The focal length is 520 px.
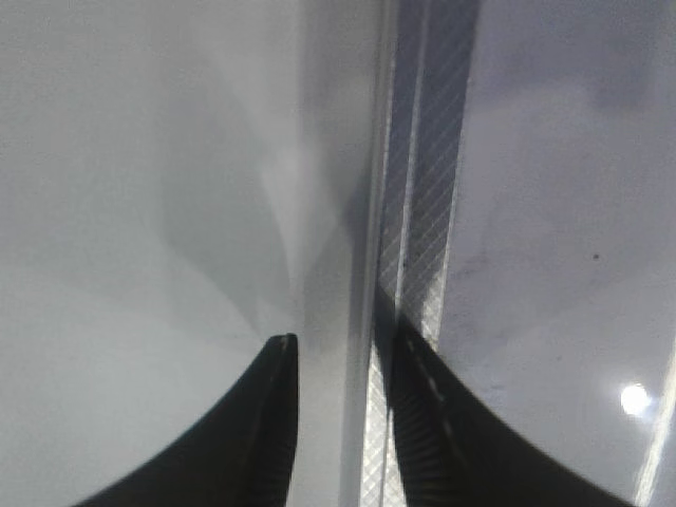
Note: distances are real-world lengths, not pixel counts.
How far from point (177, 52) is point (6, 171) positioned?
0.04m

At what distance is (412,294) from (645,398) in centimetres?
7.0

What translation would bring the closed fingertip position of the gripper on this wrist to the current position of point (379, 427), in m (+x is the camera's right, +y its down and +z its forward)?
(0.008, 0.013, 0.013)

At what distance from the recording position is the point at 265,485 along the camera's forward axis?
0.08m

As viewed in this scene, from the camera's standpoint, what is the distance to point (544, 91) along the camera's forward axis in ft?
0.35

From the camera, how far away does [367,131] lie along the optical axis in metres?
0.11

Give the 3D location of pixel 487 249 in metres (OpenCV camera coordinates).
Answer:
(0.034, 0.003, 0.119)

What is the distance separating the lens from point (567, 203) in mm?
116

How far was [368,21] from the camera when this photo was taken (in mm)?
104

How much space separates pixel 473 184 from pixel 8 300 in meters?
0.11

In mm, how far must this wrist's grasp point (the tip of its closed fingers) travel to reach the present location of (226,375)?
32

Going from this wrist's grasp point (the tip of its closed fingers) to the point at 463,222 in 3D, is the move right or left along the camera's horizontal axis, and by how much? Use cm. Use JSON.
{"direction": "right", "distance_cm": 2.5}

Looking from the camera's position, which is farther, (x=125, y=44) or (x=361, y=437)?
(x=361, y=437)

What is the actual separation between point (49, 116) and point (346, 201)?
0.207ft

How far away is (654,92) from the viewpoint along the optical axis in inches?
4.28

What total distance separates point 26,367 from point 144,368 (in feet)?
0.09

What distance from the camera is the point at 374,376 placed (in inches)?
5.09

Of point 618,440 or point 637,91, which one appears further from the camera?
point 618,440

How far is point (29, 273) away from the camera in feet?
0.38

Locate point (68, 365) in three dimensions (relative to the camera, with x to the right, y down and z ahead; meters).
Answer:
(-0.065, 0.031, 0.125)

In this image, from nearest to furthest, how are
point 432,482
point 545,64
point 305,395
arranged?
point 432,482 → point 545,64 → point 305,395

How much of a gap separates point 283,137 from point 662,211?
0.283ft

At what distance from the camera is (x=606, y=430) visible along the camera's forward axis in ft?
0.45

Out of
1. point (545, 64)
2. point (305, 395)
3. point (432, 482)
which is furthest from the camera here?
point (305, 395)

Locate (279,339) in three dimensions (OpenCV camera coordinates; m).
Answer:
(-0.013, 0.023, 0.114)

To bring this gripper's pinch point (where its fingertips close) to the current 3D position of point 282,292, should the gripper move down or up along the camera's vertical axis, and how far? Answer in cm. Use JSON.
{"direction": "up", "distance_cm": 2.2}

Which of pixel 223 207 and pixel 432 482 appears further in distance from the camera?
pixel 223 207
